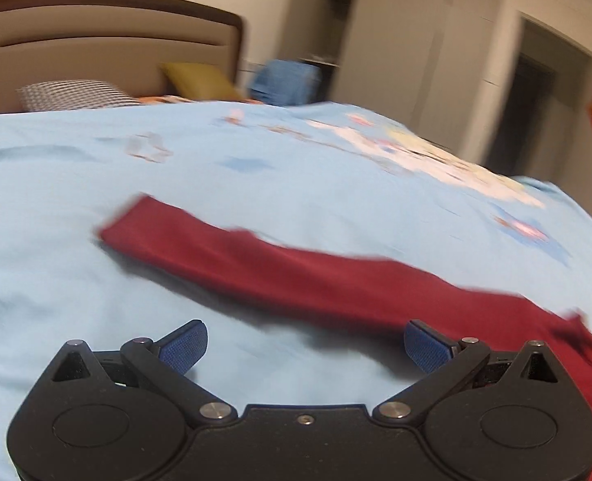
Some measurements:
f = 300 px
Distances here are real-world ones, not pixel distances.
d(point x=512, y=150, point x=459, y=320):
4.25 metres.
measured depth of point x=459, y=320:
0.26 metres.
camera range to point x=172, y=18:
1.16 metres.
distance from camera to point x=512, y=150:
3.23 metres.
